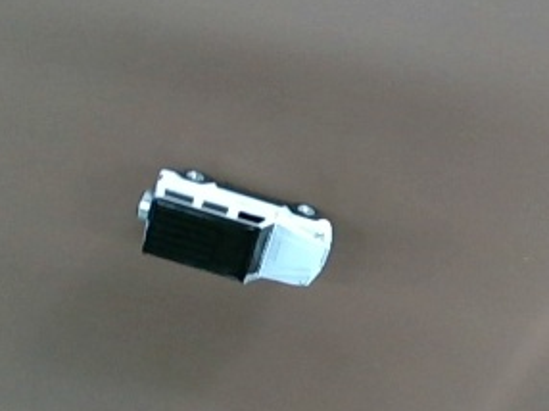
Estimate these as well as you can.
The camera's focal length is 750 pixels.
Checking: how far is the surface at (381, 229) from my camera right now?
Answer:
20.9 in
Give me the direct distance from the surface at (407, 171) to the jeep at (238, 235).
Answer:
4.9 in
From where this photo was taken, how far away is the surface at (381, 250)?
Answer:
21.2 in
